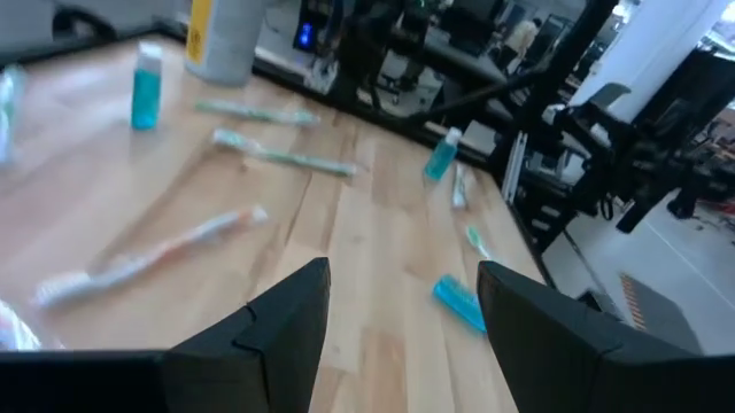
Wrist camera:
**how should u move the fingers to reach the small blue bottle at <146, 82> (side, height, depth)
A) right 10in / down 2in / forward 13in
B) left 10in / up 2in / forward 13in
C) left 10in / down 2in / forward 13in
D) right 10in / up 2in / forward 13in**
B) left 10in / up 2in / forward 13in

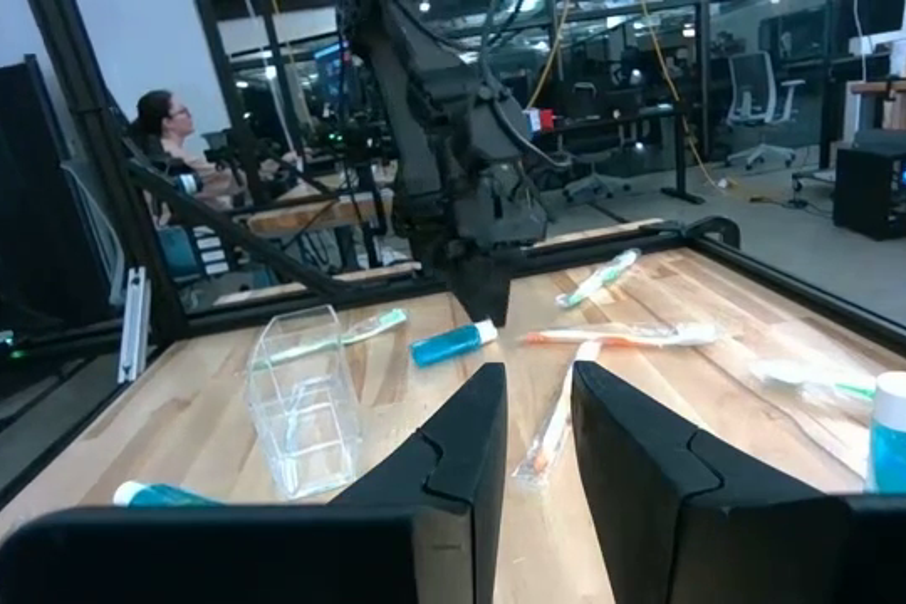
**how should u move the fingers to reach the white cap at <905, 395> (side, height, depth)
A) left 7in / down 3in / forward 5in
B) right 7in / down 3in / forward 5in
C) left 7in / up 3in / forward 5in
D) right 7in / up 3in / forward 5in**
B) right 7in / down 3in / forward 5in

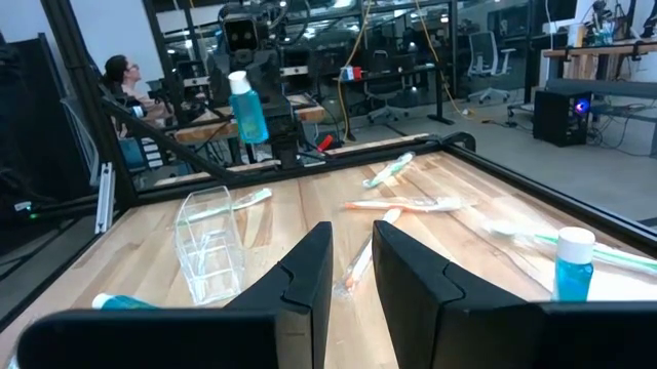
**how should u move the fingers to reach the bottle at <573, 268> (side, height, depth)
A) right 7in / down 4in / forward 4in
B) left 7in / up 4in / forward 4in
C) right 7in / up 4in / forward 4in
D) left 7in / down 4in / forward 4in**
A) right 7in / down 4in / forward 4in

